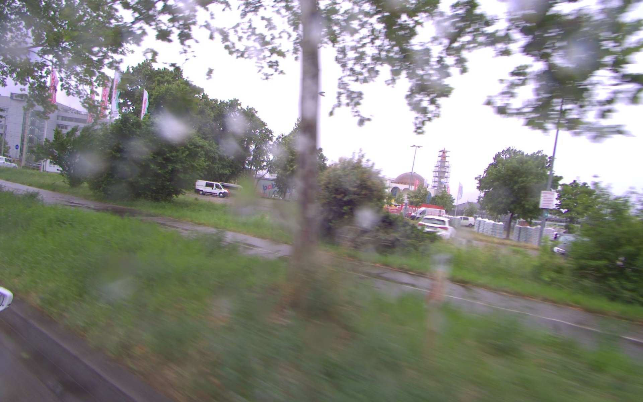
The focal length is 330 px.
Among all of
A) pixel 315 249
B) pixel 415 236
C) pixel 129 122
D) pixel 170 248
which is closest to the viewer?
pixel 315 249

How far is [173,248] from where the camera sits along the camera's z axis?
19.7 ft

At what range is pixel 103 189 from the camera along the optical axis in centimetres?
1796

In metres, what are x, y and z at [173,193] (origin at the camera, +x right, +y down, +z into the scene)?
(-9.27, -1.00, 20.50)

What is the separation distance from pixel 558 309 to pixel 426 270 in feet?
10.0

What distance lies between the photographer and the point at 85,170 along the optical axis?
2372cm

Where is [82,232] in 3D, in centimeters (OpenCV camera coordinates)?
(-408, 36, 560)

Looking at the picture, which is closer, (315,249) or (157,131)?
(315,249)

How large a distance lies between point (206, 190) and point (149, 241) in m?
46.7

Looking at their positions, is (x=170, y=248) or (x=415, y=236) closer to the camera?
(x=170, y=248)

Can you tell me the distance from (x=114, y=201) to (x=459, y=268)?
17761 millimetres

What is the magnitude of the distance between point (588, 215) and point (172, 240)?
1065 centimetres

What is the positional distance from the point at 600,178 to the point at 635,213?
1566 millimetres

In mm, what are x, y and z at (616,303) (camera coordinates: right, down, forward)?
(6641, 2040, 7493)

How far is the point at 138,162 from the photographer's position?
1788 cm

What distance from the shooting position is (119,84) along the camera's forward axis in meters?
4.98

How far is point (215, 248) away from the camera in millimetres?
6663

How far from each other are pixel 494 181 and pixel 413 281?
2415cm

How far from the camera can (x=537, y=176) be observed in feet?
85.2

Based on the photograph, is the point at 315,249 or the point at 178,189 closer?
the point at 315,249

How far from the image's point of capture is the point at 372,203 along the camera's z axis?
40.1 feet

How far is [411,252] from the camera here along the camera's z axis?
421 inches

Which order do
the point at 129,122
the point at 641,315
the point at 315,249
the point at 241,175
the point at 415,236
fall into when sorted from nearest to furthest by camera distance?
1. the point at 315,249
2. the point at 641,315
3. the point at 415,236
4. the point at 129,122
5. the point at 241,175
